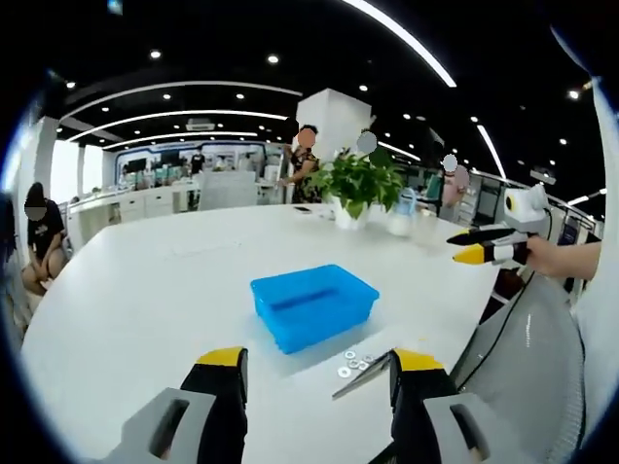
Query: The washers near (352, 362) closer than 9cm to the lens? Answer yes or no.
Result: no
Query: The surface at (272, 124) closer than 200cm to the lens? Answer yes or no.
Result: no
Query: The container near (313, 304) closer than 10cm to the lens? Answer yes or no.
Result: no
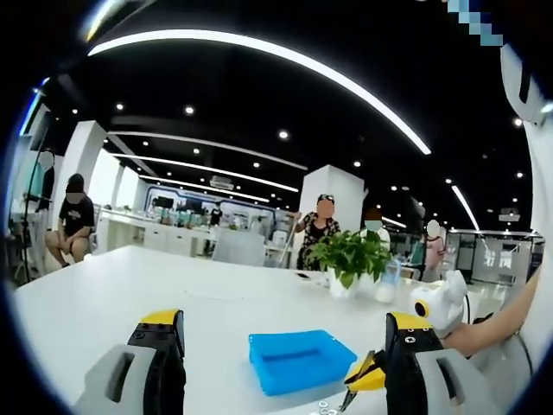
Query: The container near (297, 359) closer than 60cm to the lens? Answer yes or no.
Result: yes
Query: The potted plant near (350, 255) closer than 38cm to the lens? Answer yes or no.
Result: no
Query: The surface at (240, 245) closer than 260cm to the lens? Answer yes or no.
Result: yes
